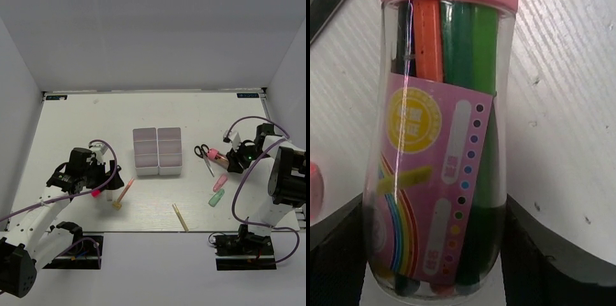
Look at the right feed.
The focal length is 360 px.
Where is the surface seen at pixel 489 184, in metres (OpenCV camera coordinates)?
(0.008, 0.010, 0.112)

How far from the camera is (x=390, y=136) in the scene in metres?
0.108

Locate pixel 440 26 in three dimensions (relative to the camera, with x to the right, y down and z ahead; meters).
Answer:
(-0.006, -0.036, 0.102)

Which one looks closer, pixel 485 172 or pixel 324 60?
pixel 485 172

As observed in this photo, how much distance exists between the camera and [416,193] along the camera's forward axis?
10.6cm

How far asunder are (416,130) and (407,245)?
0.115 ft

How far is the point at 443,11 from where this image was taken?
0.101 meters

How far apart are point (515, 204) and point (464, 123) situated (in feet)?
0.140

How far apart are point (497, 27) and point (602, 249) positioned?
10.3cm

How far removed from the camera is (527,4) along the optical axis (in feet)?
0.439

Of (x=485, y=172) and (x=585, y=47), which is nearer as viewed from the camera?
(x=485, y=172)

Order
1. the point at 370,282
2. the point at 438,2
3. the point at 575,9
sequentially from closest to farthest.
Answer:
the point at 438,2 → the point at 575,9 → the point at 370,282

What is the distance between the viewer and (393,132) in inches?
4.21

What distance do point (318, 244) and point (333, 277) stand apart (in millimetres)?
12

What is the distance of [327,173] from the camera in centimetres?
15.2

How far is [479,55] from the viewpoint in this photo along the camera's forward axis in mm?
105

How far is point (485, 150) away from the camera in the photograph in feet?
0.358

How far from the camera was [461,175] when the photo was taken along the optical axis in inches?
4.22

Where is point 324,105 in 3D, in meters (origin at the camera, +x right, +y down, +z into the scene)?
(-0.057, -0.020, 0.146)

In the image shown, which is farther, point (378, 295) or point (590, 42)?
point (378, 295)

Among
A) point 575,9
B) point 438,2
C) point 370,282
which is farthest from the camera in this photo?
point 370,282

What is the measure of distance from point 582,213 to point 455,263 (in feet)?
0.218

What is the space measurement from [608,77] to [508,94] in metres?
0.038
